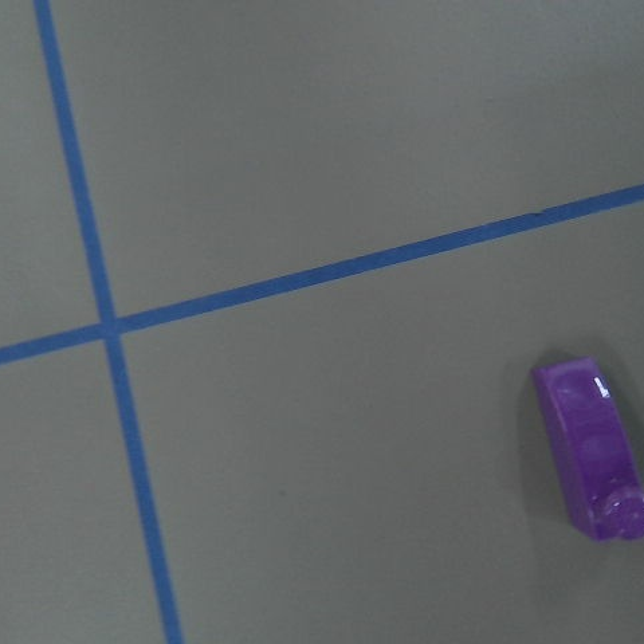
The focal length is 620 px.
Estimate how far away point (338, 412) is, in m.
0.373
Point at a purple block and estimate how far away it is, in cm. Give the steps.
Position in the image: (608, 502)
Edges: (570, 361), (618, 537)
Span in the image = √((618 − 570)² + (537 − 361)²) = 182 px
Real span ≈ 9.8 cm
Depth = focal length × real span / span in the image = 620 × 9.8 / 182 = 33.4 cm
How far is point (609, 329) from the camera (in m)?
0.378
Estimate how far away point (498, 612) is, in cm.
36.2
